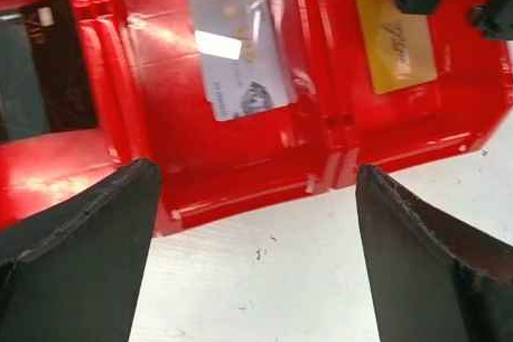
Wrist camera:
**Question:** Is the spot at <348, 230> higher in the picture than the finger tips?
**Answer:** no

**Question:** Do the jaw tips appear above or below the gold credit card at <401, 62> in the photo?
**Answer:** below

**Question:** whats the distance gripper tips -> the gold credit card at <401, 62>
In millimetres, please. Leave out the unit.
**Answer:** 237

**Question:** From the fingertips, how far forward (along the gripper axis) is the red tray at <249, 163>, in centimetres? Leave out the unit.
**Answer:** 11.3

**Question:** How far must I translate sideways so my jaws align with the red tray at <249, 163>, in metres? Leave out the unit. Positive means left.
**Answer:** 0.012

